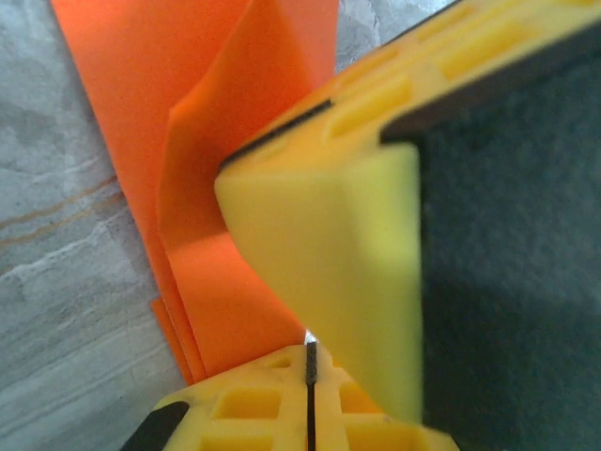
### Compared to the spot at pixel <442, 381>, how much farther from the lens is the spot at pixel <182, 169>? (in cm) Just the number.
2.8

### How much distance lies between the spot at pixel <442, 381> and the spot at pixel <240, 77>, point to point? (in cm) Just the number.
5.6

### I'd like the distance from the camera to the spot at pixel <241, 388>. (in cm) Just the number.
6.8

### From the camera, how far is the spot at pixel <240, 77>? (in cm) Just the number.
6.4

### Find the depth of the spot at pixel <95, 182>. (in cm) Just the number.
6.1

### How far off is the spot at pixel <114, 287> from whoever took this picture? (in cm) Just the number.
6.4

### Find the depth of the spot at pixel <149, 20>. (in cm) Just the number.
6.1

